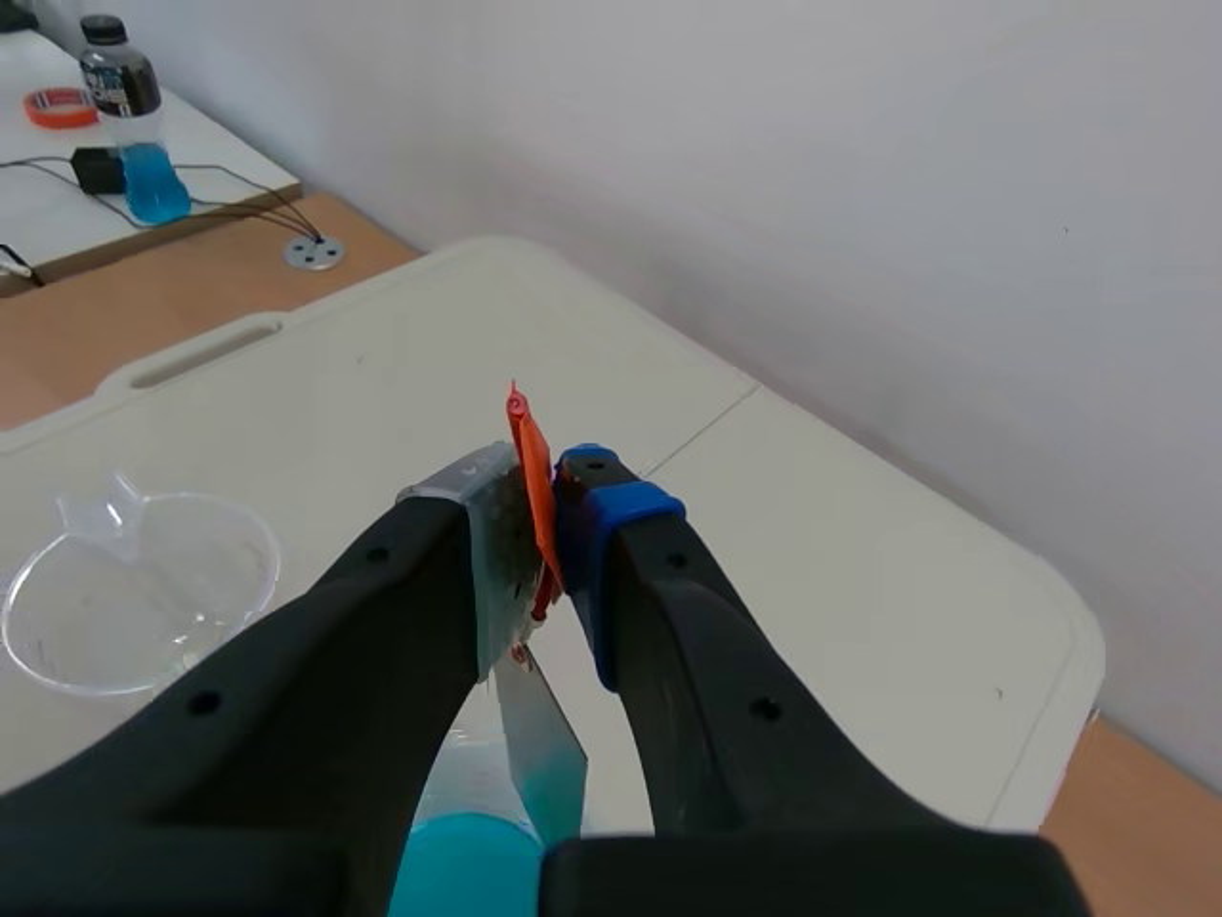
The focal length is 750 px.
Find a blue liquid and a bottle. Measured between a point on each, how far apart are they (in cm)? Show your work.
Blue liquid: at (159, 199), depth ≈ 91.8 cm
Bottle: at (121, 77), depth ≈ 80.1 cm
Offset in the image plane ≈ 9.8 cm
Depth offset = 91.8 - 80.1 = 11.7 cm
Total distance = √(offset in the image plane² + depth offset²) = √(9.8² + 11.7²) = 15.3 cm
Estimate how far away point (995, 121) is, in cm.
48.5
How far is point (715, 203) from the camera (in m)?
0.656
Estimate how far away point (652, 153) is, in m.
0.672
